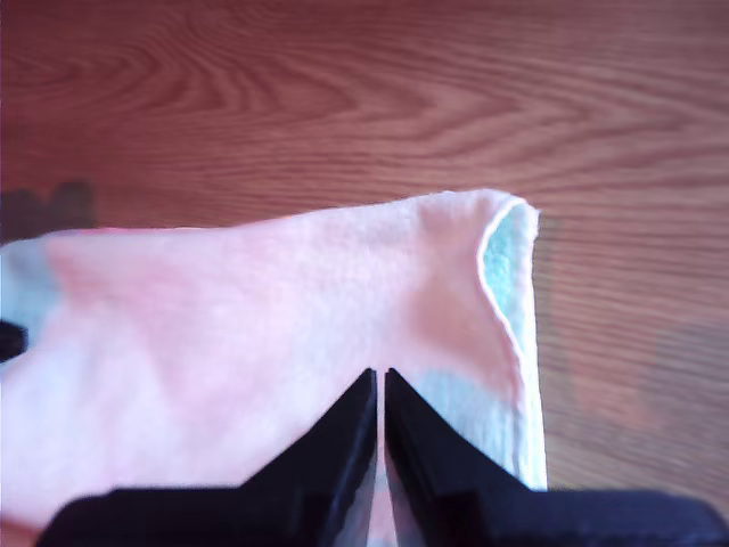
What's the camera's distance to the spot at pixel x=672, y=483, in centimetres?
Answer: 13.8 centimetres.
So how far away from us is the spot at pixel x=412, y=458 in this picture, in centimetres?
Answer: Depth: 8.7 centimetres.
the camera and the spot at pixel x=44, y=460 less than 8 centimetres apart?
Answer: nope
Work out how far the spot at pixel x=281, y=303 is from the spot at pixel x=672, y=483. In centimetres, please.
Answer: They're about 12.9 centimetres apart.
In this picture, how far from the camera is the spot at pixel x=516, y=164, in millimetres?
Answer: Somewhere near 189 millimetres.
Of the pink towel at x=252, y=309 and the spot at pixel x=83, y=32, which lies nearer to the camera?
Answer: The pink towel at x=252, y=309, it seems.
